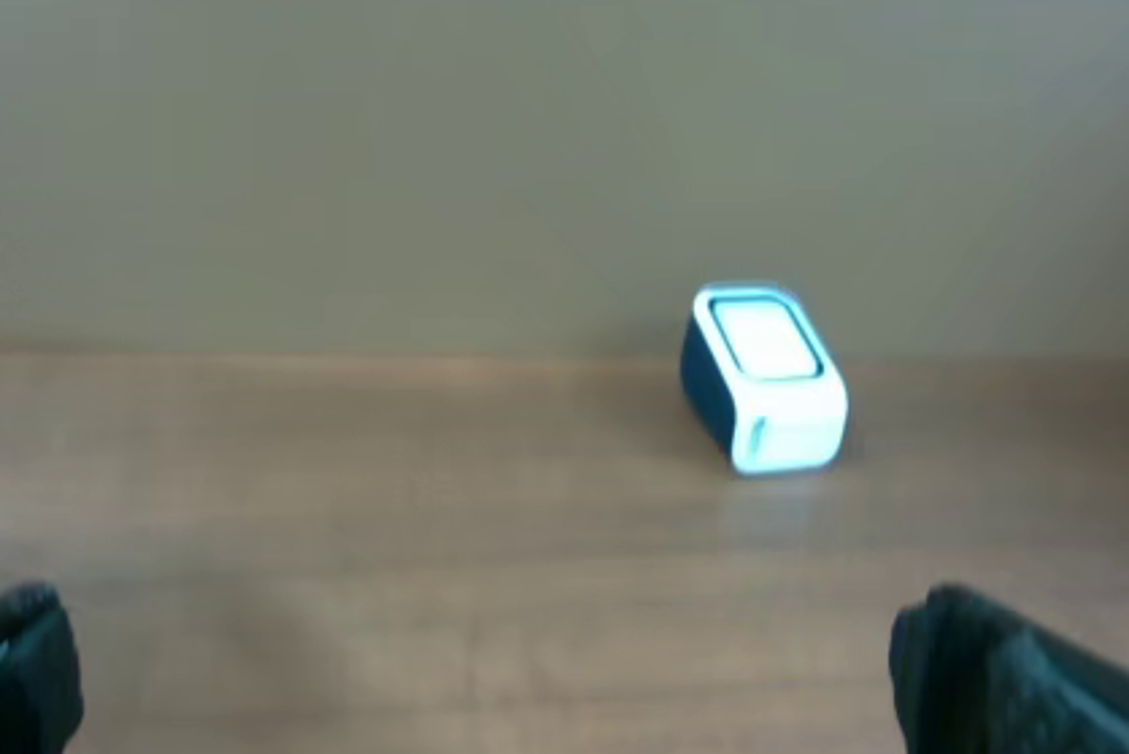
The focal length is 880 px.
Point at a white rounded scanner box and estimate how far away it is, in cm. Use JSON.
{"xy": [763, 387], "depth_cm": 60.1}
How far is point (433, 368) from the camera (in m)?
0.69
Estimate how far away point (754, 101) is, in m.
0.65
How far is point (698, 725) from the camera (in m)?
0.43
